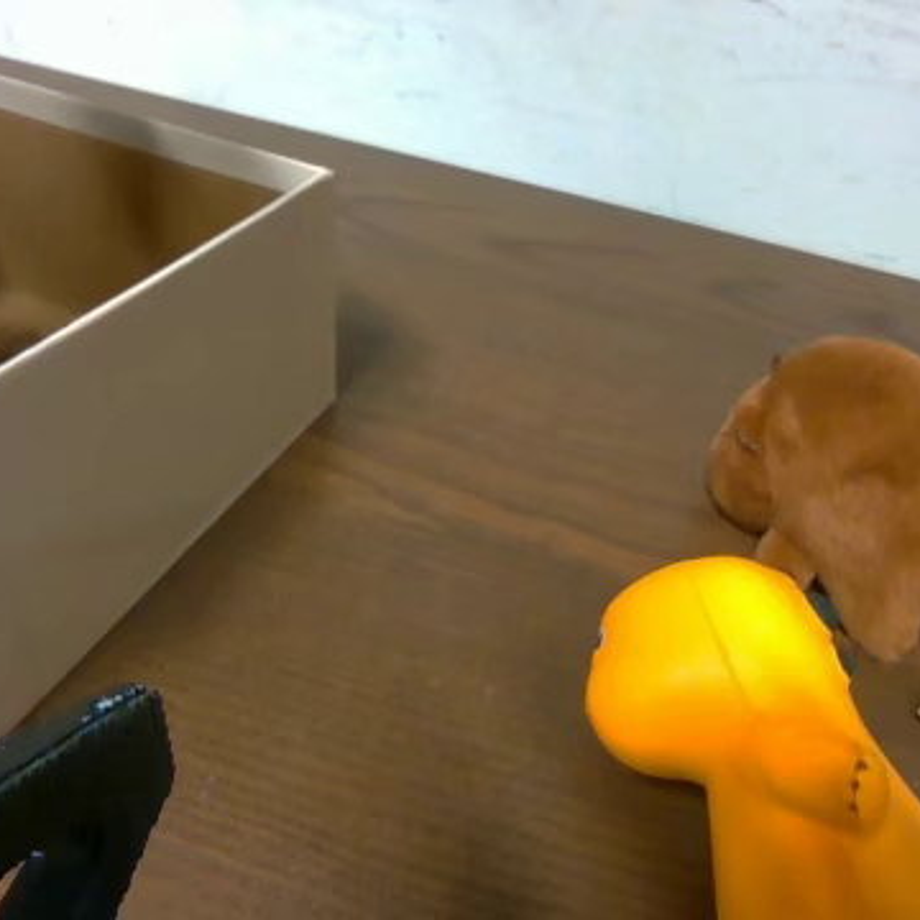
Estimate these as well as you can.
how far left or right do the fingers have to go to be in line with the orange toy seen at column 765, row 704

Right 50 millimeters.

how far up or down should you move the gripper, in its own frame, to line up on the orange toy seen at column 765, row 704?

Down 63 millimeters.

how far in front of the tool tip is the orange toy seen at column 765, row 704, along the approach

82 millimeters.

